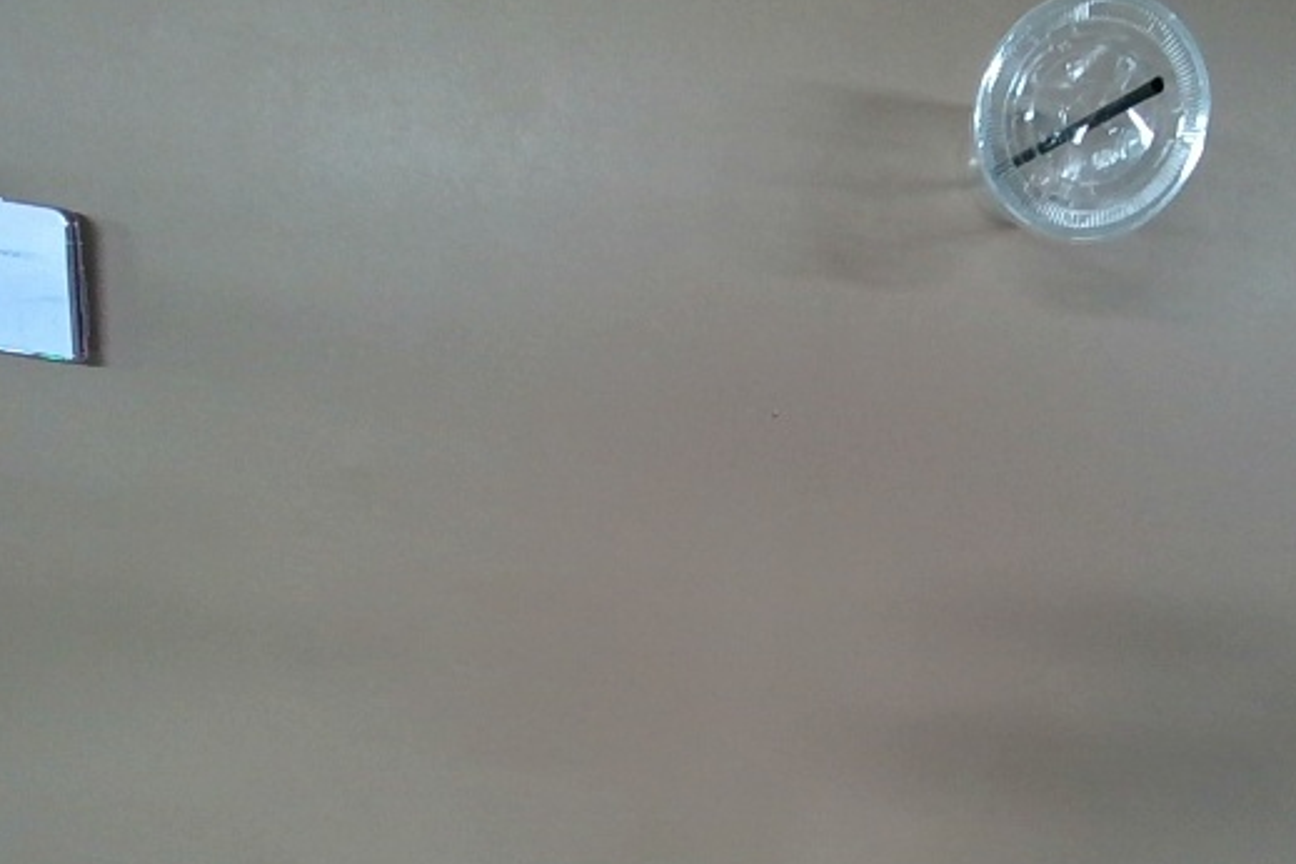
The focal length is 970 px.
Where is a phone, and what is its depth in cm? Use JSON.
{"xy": [31, 275], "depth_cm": 55.6}
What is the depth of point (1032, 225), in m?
0.419
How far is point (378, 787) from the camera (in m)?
0.657
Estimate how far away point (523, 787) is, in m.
0.654
